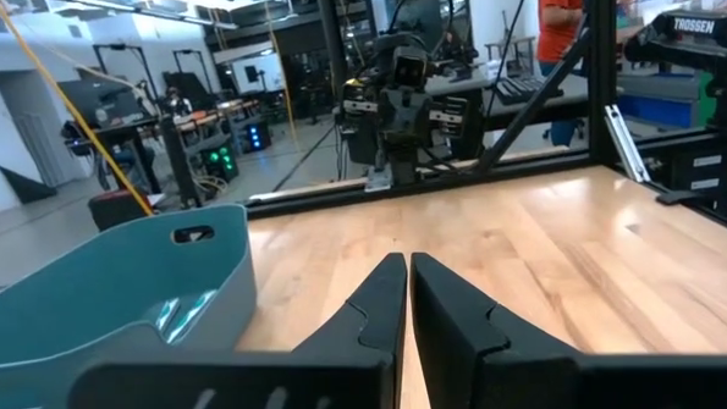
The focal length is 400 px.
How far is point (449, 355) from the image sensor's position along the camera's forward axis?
0.07 m

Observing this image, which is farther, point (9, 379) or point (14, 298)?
point (14, 298)

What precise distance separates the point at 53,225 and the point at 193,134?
5.398 ft

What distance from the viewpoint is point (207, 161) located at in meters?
4.07

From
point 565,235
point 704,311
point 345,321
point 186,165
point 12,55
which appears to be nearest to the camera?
point 345,321

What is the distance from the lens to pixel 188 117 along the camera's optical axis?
399.7 centimetres

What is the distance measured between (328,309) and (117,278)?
257 mm

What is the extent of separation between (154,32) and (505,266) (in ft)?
17.36

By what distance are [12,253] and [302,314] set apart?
13.547 feet

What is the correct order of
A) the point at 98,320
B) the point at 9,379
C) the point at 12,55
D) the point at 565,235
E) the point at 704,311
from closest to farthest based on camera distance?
1. the point at 9,379
2. the point at 704,311
3. the point at 98,320
4. the point at 565,235
5. the point at 12,55

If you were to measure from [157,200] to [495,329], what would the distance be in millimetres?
4297

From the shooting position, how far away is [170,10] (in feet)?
14.93

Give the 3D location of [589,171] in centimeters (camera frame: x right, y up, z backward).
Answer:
(40.1, 5.8, -68.9)

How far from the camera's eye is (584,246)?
0.46m

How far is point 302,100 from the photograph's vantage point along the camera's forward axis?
4.54 m

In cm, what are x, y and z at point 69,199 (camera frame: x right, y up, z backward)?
(-367.4, 6.0, -498.2)

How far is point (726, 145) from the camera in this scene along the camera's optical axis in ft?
2.21

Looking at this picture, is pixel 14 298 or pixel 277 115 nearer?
pixel 14 298

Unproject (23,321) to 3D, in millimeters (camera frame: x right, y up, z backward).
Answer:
(-311, -108, -365)

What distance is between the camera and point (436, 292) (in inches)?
3.19

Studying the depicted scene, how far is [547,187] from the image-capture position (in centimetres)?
66.0

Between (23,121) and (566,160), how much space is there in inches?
242.10

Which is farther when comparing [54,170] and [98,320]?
[54,170]
